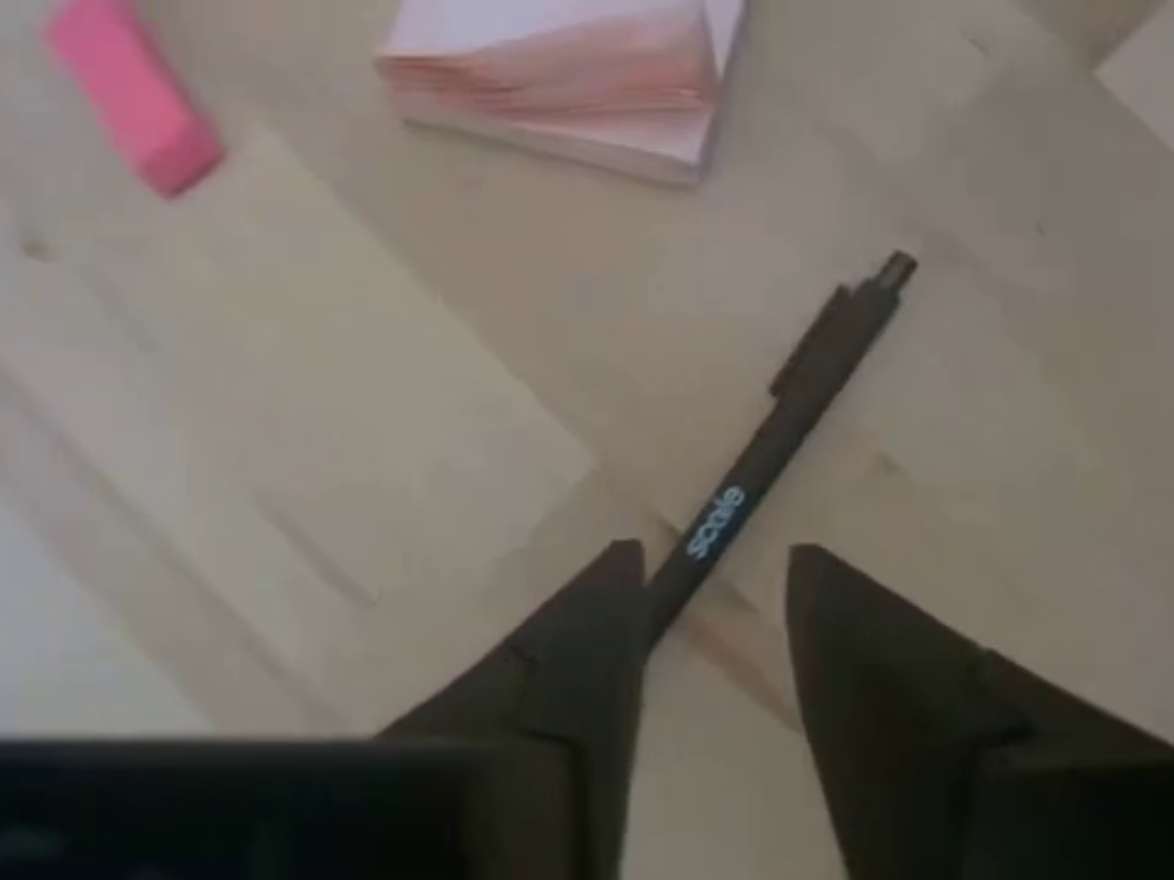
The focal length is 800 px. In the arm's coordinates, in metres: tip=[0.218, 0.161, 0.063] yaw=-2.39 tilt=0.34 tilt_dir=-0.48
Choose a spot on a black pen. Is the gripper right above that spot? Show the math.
Black pen: pixel (774, 446)
Spot straight below the gripper: (725, 506)
Gap right in the picture: about 0.010 m
Gap up in the picture: about 0.014 m
Picture right, in the arm's axes = (cos(yaw), sin(yaw)) = (cos(-2.39), sin(-2.39)) = (-0.731, -0.683)
Picture up, in the arm's axes = (-sin(yaw), cos(yaw)) = (0.683, -0.731)
Move = gap right * picture right + gap up * picture up = 0.010 * (-0.731, -0.683) + 0.014 * (0.683, -0.731) = (0.002, -0.017) m
New position = tip + move = (0.218, 0.161) + (0.002, -0.017) = (0.220, 0.144) m
Distance to move = sqrt(0.002^2 + (-0.017)^2) = 0.017 m
Lined up (within 0.02 m)? 0.017 < 0.02, so yes
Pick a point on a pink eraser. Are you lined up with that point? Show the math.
Pink eraser: pixel (133, 91)
Spot straight below the gripper: (725, 506)
Gap right in the picture: about -0.143 m
Gap up in the picture: about 0.098 m
Picture right, in the arm's axes = (cos(yaw), sin(yaw)) = (cos(-2.39), sin(-2.39)) = (-0.731, -0.683)
Picture up, in the arm's axes = (-sin(yaw), cos(yaw)) = (0.683, -0.731)
Move = gap right * picture right + gap up * picture up = -0.143 * (-0.731, -0.683) + 0.098 * (0.683, -0.731) = (0.171, 0.026) m
New position = tip + move = (0.218, 0.161) + (0.171, 0.026) = (0.389, 0.187) m
Distance to move = sqrt(0.171^2 + 0.026^2) = 0.173 m
Lined up (within 0.02 m)? 0.173 >= 0.02, so no
